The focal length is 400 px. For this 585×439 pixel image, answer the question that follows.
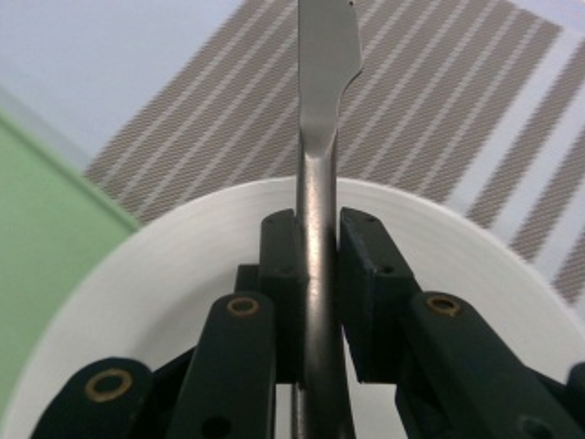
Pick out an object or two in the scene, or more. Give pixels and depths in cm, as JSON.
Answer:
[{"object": "striped placemat", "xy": [461, 110], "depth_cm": 20.0}, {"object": "table knife", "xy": [319, 138], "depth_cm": 10.7}]

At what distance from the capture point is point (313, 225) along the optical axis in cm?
9.8

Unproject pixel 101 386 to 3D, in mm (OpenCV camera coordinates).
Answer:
(-27, 24, 56)

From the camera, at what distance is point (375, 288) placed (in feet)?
0.244

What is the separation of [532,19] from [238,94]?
0.161 meters

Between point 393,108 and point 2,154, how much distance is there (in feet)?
0.667

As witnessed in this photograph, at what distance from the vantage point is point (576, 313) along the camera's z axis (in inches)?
6.73

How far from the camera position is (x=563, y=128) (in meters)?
0.195

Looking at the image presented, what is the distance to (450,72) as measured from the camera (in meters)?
0.206

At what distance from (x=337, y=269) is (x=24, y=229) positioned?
6.73 inches

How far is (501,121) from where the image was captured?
0.197m

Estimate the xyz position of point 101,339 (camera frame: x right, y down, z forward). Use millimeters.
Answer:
(-71, 45, 145)

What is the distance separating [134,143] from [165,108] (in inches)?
0.97

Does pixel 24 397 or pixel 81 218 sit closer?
pixel 24 397

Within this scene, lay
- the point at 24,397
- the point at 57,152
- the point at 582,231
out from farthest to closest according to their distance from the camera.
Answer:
the point at 57,152 → the point at 582,231 → the point at 24,397

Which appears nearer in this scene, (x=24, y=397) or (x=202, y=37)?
(x=24, y=397)

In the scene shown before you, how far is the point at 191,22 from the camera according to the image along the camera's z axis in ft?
0.731

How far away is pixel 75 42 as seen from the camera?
222 mm
